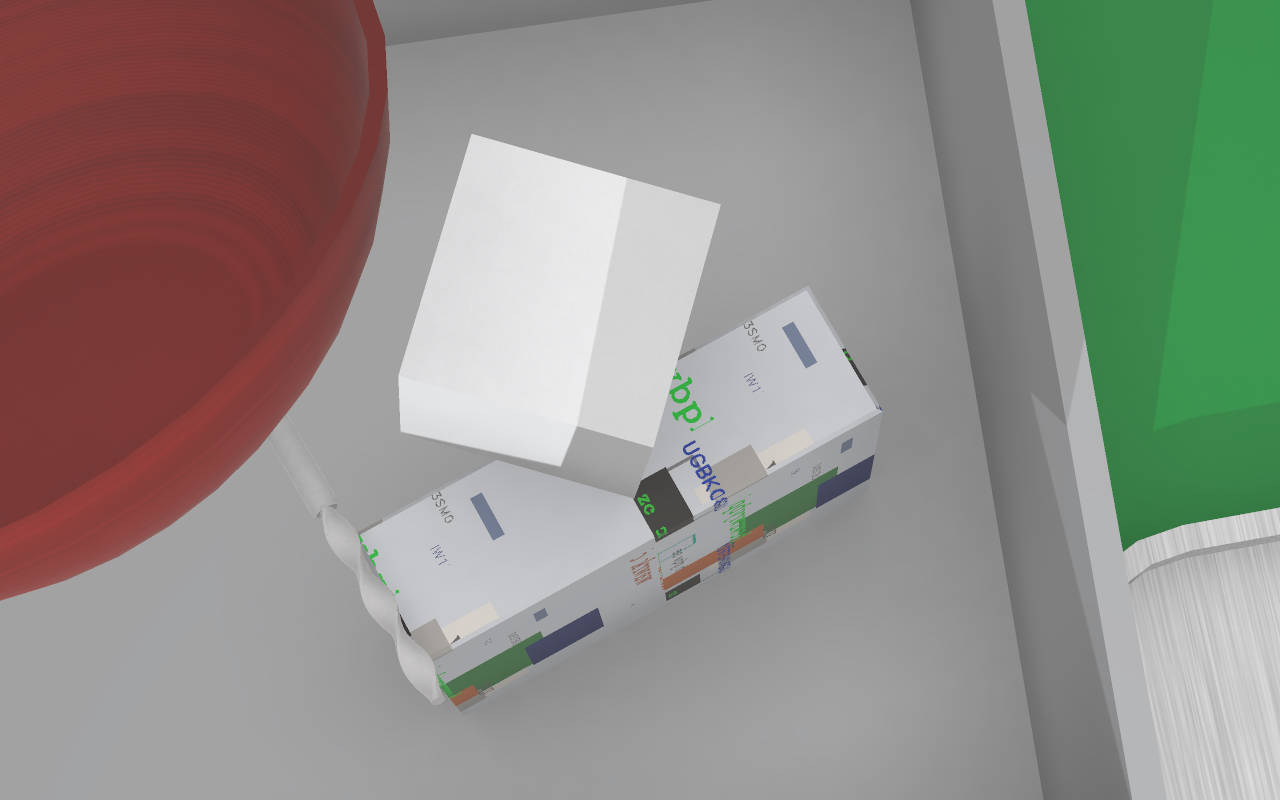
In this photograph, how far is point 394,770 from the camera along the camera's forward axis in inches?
21.70

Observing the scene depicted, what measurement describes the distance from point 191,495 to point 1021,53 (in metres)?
0.154

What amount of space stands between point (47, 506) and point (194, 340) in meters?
0.083

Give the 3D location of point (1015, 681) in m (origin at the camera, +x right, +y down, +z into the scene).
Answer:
(0.074, 0.055, 0.550)

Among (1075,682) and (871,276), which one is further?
(871,276)

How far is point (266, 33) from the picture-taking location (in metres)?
0.471

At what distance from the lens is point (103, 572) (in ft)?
1.847

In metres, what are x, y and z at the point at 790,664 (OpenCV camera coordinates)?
(0.030, 0.052, 0.553)

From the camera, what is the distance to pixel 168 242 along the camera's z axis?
48.3cm

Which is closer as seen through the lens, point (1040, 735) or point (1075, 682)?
point (1075, 682)

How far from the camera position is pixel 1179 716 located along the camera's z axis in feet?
1.796

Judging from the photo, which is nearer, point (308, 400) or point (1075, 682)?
point (1075, 682)

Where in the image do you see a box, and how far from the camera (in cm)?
[614,559], 48.7 cm

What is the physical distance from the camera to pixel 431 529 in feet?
1.604

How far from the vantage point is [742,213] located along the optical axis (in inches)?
22.64

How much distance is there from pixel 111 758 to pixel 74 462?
0.118 m

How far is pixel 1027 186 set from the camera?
0.452m

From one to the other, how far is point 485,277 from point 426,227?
0.419ft
